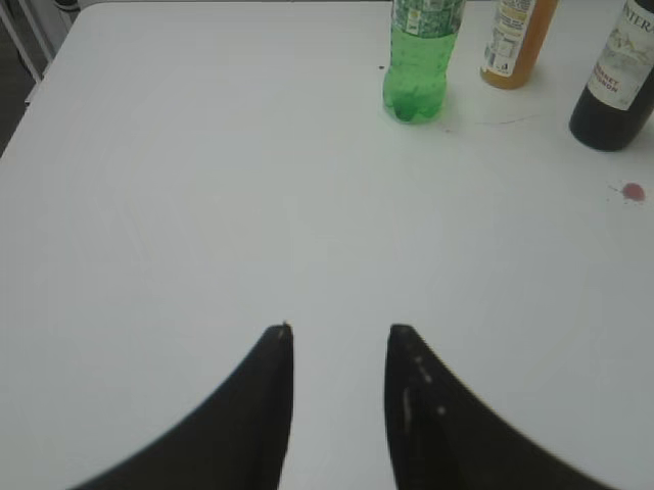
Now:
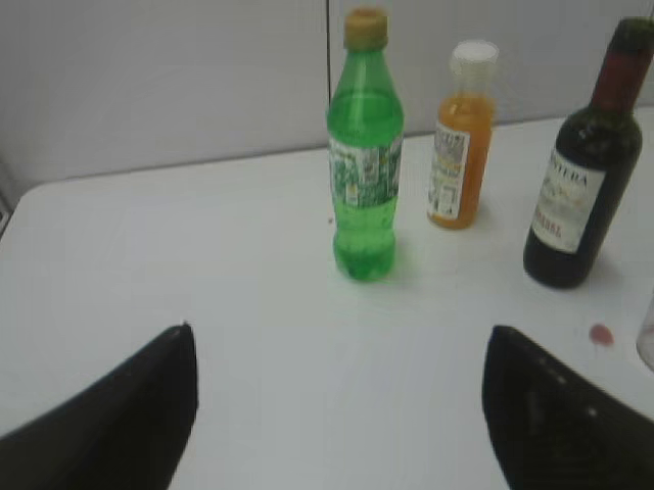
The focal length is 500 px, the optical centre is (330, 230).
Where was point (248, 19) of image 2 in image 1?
out of view
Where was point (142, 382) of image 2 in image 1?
on the gripper
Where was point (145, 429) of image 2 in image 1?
on the gripper
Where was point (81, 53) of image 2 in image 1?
out of view
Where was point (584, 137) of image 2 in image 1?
out of view
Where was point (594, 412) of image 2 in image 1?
on the gripper
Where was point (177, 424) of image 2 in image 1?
on the gripper
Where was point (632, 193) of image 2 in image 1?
out of view
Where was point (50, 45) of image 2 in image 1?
out of view
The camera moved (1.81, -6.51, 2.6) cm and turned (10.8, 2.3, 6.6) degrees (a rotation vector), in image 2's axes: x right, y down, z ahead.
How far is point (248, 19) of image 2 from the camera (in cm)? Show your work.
In image 1: out of view, so can't triangulate
Depth ≈ 57.8 cm
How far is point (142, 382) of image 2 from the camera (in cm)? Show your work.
In image 1: it moves with the camera, so can't triangulate
Depth ≈ 9.1 cm
